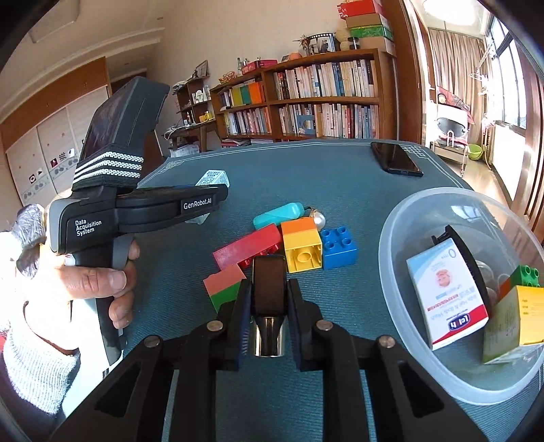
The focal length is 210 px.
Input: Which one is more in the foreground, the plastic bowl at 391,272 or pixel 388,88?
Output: plastic bowl at 391,272
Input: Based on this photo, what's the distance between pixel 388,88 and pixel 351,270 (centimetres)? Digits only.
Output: 105.3
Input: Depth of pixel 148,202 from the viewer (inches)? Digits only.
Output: 3.9
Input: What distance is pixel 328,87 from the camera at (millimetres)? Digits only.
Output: 945
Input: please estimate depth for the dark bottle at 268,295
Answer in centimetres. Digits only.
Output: 10.9
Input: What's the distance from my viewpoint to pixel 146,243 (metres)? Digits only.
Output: 0.264
